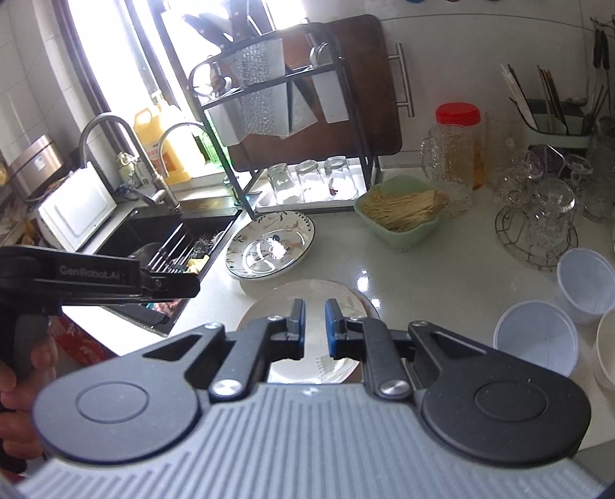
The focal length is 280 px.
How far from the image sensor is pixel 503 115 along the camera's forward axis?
1.410 ft

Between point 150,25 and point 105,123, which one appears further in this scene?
point 105,123

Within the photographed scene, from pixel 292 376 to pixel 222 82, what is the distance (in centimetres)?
50.6

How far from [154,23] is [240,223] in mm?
748

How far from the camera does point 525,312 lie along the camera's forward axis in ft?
0.870

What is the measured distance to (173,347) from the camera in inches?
2.82

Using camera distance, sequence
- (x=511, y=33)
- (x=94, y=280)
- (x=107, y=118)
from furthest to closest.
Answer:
(x=107, y=118)
(x=511, y=33)
(x=94, y=280)

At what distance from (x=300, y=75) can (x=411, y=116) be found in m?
0.232

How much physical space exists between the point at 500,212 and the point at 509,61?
0.309 m

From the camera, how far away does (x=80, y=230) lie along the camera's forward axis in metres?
0.890

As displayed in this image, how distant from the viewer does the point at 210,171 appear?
893mm

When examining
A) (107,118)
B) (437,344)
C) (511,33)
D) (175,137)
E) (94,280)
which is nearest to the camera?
(437,344)

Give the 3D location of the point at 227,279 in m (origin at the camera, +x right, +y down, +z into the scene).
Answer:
(-0.163, 0.084, 0.529)

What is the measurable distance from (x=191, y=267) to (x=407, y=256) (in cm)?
45.5

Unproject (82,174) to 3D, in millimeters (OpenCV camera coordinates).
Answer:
(-960, -260, 887)

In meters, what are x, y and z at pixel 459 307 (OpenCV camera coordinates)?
(0.204, 0.099, 0.345)

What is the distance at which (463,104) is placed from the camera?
18.21 inches

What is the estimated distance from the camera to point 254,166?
0.658 meters

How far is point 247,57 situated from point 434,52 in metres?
0.351

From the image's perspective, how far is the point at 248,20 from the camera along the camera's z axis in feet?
1.186

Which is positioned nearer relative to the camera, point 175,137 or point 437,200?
point 437,200

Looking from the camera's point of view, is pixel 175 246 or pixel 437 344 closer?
pixel 437 344

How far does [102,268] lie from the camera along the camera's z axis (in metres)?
0.115
